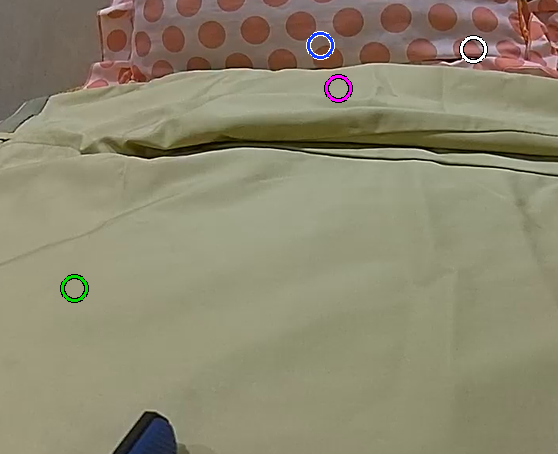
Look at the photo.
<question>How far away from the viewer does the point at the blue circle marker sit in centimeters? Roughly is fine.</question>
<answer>It's roughly 44 cm from the lens.</answer>
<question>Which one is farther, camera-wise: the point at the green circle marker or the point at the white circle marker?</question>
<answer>The point at the white circle marker is the farther one.</answer>
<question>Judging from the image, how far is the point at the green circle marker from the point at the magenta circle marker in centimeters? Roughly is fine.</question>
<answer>It's about 24 cm.</answer>
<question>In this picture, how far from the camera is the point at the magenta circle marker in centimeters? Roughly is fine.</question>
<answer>Around 33 cm.</answer>
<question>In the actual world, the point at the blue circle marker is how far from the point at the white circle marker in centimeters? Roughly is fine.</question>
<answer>It comes to 15 cm.</answer>
